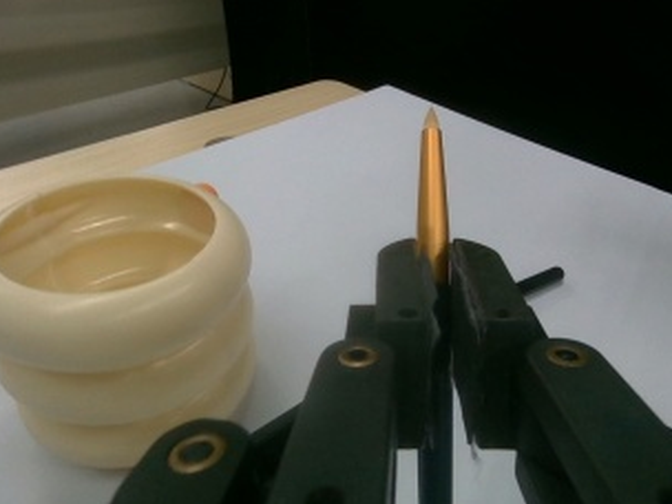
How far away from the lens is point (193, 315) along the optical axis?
0.182 m

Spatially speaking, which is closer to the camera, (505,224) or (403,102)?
(505,224)

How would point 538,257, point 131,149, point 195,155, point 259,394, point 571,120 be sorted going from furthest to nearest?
point 571,120
point 131,149
point 195,155
point 538,257
point 259,394

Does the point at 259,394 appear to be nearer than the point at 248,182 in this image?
Yes

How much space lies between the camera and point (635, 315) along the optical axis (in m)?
0.321

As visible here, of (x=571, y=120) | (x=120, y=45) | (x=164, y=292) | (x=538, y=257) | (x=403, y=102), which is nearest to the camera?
(x=164, y=292)

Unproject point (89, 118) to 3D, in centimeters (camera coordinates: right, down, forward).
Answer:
(-83.7, -46.0, 173.9)

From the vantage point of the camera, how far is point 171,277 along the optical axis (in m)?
0.178

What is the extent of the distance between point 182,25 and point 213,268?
68.38 inches

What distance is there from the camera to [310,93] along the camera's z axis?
64.9cm

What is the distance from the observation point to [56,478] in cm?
21.8

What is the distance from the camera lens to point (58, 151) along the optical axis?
1.677 meters

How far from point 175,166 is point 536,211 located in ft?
1.054

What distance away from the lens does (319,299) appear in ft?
1.030

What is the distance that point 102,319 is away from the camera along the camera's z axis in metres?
0.168

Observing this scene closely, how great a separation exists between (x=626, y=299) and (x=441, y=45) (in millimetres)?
969

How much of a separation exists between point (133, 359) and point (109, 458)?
0.062 m

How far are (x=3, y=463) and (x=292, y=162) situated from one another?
30.8cm

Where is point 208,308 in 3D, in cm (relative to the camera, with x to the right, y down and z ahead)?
(-4.7, 2.1, 18.7)

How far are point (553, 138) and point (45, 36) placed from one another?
1348mm

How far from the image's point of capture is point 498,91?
107.1 centimetres

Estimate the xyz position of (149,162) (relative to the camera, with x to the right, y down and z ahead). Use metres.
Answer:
(-0.174, -0.085, 0.473)

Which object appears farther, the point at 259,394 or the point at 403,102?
the point at 403,102
